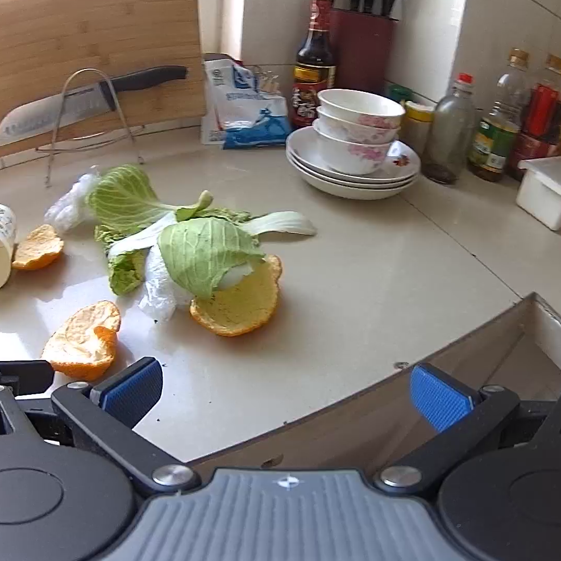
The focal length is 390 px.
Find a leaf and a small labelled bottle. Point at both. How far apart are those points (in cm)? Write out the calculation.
Leaf: at (198, 249), depth ≈ 27.6 cm
Small labelled bottle: at (314, 73), depth ≈ 56.7 cm
Difference across the image ≈ 32.5 cm
Depth difference = 56.7 − 27.6 = 29.1 cm
Straight-line distance = √(difference across the image² + depth difference²) = √(32.5² + 29.1²) = 43.6 cm
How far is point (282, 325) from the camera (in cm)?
32.0
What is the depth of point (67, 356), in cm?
23.9
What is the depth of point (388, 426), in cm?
64.1
